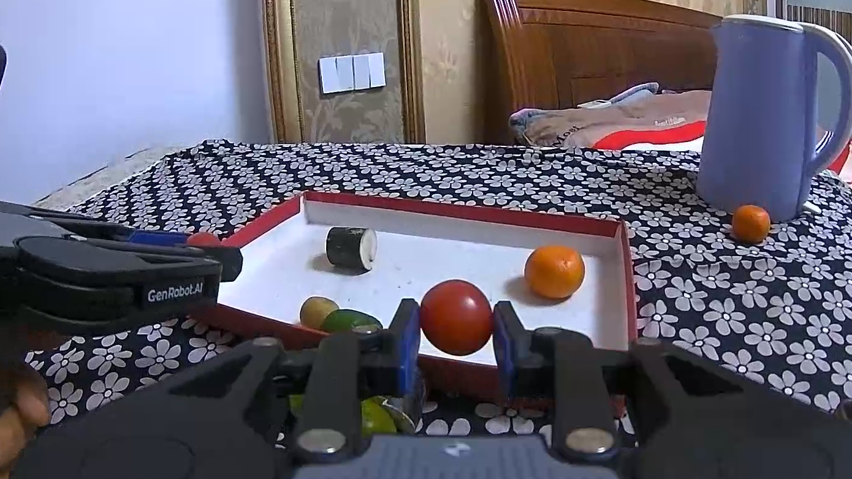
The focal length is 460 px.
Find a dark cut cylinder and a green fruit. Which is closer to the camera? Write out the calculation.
Dark cut cylinder: at (351, 248), depth: about 36.7 cm
Green fruit: at (378, 420), depth: about 19.8 cm
Depths: 19.8 < 36.7
Closer: green fruit
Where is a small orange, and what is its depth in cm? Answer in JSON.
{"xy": [749, 221], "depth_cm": 39.3}
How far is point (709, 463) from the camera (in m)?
0.046
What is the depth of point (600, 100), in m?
1.509
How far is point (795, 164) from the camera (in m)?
0.421
